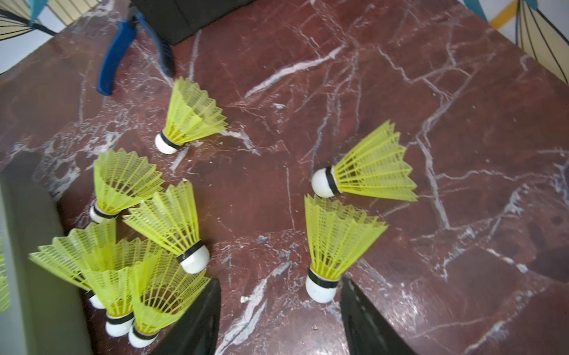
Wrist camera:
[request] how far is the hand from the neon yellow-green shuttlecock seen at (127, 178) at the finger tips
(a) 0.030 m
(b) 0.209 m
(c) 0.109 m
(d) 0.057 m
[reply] (b)
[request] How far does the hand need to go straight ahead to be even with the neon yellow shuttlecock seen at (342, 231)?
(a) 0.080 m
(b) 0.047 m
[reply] (b)
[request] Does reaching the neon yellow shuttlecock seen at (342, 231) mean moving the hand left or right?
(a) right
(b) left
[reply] (a)
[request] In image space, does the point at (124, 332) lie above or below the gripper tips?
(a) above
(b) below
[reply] (b)
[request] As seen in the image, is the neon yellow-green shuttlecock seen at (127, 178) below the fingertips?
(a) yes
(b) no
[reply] (b)
